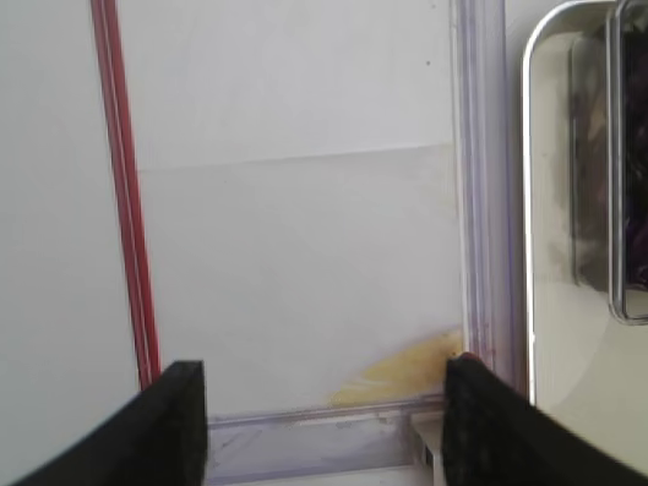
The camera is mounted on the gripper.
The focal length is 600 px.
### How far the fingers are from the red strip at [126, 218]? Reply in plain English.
Distance from the claw tips to the red strip at [126, 218] is estimated at 7.7 in.

